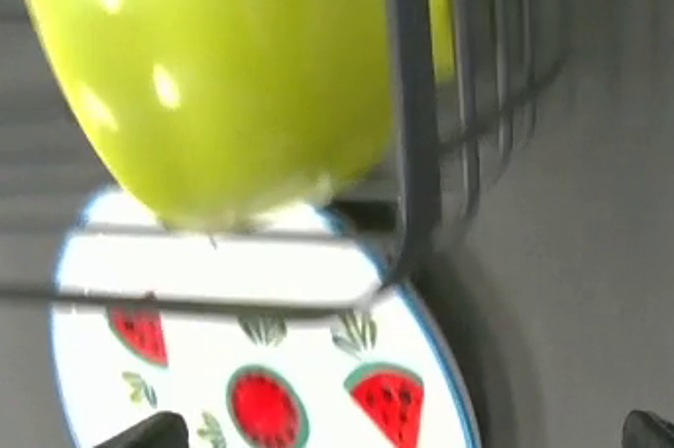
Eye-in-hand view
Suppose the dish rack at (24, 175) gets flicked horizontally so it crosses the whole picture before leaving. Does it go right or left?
right
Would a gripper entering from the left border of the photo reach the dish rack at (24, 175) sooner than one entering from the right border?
yes
